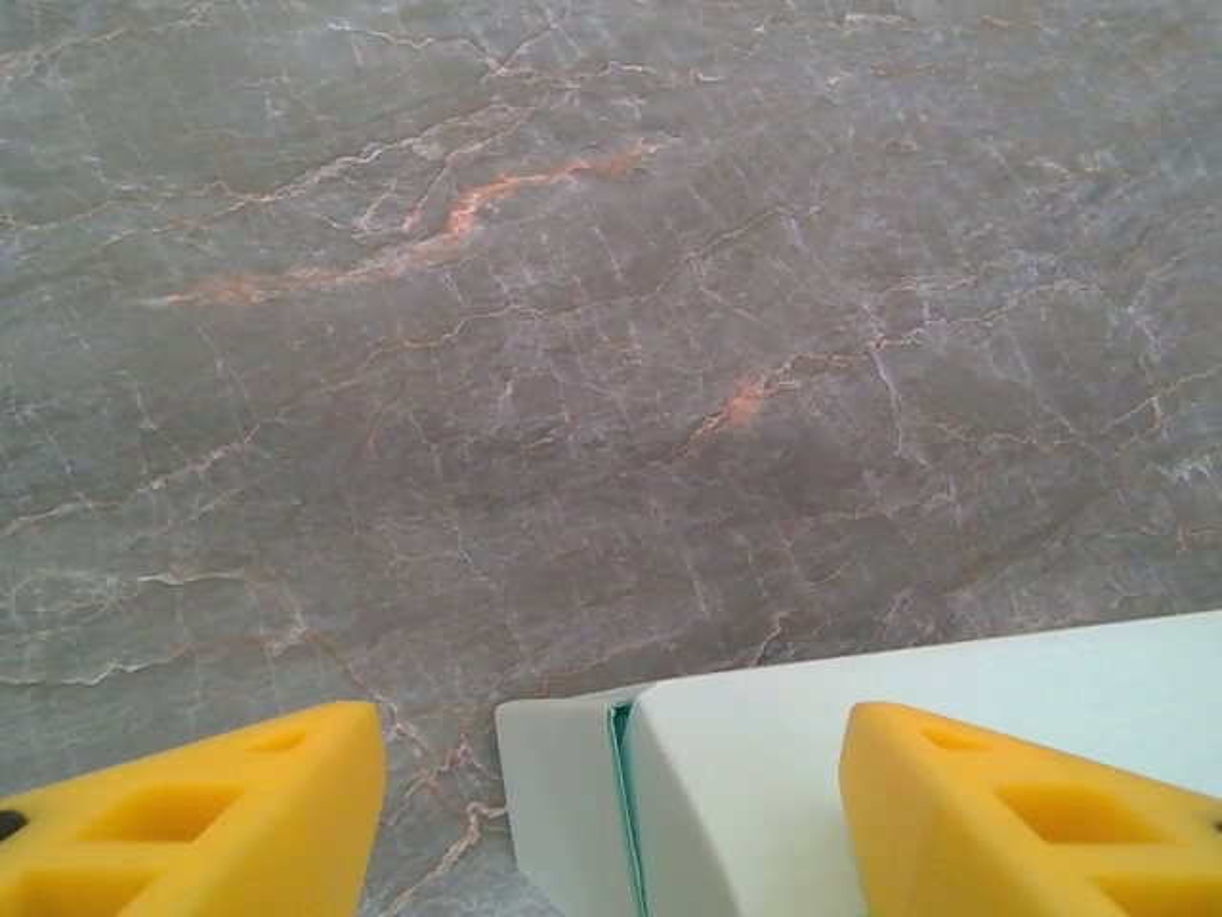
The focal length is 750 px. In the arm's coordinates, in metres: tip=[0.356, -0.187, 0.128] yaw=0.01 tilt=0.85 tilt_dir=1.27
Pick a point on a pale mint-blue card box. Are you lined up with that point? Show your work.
Pale mint-blue card box: at (755, 784)
Going straight down, the gripper lands at: (472, 733)
Error right in the picture ≈ 0.022 m
Error up in the picture ≈ -0.006 m
Picture right, in the arm's axes = (cos(yaw), sin(yaw)) = (cos(0.01), sin(0.01)) = (1.000, 0.010)
Picture up, in the arm's axes = (-sin(yaw), cos(yaw)) = (-0.010, 1.000)
Move = error right × picture right + error up × picture up = 0.022 × (1.000, 0.010) + (-0.006) × (-0.010, 1.000) = (0.022, -0.006) m
New position = tip + move = (0.356, -0.187) + (0.022, -0.006) = (0.378, -0.193) m
Length of the move = √(0.022² + (-0.006)²) = 0.023 m
Lined up (within 0.02 m)? 0.023 ≥ 0.02, so no
